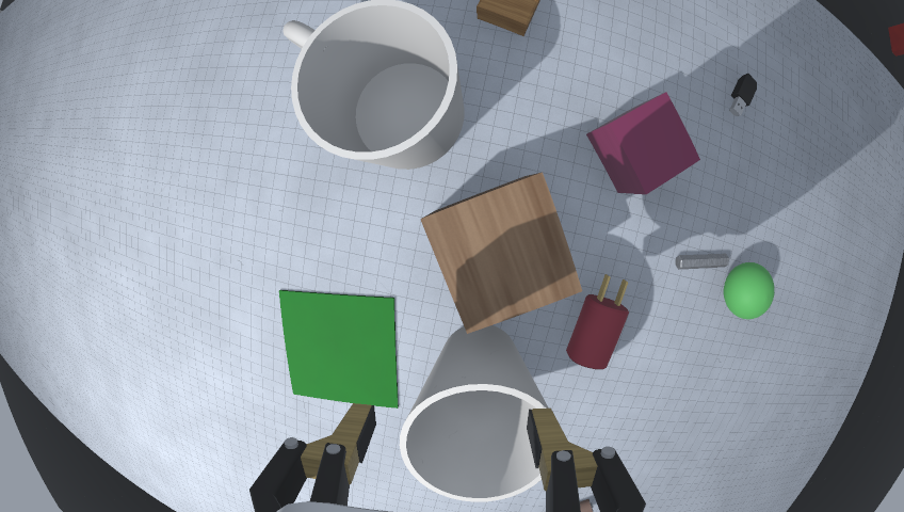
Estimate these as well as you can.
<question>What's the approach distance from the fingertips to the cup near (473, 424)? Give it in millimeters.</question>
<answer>64</answer>
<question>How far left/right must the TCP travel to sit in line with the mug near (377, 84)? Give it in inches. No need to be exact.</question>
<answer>2 to the left</answer>
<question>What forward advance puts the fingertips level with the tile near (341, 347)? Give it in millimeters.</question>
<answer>104</answer>
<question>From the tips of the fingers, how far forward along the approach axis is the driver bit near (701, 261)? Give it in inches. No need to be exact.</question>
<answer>4</answer>
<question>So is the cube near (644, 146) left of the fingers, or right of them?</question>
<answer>right</answer>
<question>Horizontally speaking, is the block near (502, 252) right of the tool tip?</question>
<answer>yep</answer>
